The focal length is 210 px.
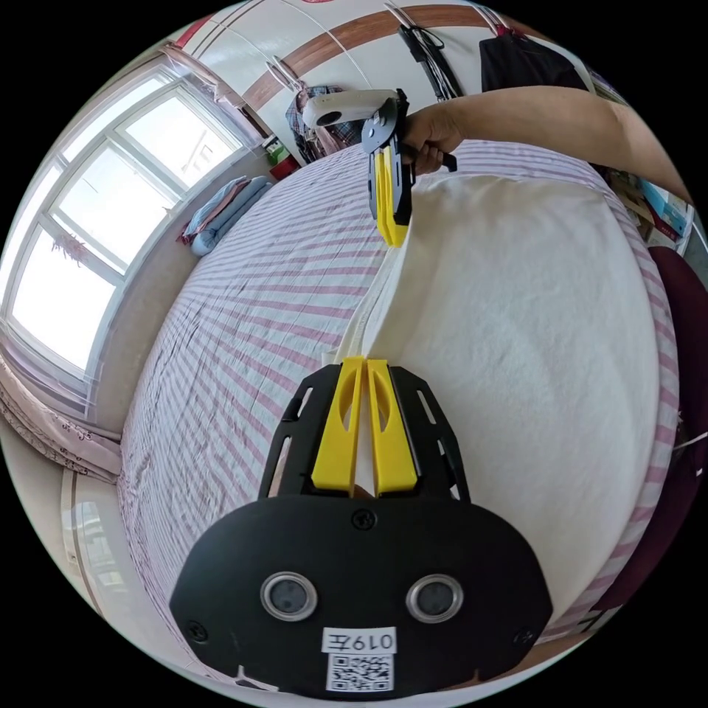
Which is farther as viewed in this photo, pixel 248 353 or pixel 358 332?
pixel 248 353

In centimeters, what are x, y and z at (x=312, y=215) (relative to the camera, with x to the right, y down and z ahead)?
(-19.8, -63.5, 78.4)

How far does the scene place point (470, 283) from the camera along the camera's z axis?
31.3 centimetres

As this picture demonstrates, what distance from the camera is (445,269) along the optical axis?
344 millimetres

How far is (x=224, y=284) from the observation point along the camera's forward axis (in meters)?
0.94

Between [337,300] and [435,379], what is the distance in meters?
0.29

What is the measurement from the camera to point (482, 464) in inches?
8.50

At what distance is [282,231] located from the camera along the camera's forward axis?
861 mm

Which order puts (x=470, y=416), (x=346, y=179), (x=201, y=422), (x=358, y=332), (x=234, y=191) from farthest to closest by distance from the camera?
(x=234, y=191), (x=346, y=179), (x=201, y=422), (x=358, y=332), (x=470, y=416)

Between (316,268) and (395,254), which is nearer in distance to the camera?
(395,254)

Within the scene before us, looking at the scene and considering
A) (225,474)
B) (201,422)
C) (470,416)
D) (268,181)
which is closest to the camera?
(470,416)

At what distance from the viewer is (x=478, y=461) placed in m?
0.22

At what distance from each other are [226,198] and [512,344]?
2.62 metres

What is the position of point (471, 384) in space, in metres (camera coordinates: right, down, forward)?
(0.160, 0.036, 0.261)

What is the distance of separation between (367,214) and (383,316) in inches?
17.46

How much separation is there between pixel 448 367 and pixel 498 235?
0.30 metres

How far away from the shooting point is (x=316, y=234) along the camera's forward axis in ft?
2.23

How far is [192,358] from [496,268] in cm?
116.8

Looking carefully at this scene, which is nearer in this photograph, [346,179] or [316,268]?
[316,268]

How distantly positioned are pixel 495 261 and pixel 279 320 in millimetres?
532

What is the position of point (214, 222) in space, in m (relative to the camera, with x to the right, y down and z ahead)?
(-1.451, -1.390, 1.548)

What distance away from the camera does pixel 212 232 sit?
1581 mm

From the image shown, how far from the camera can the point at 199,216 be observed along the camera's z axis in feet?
4.77
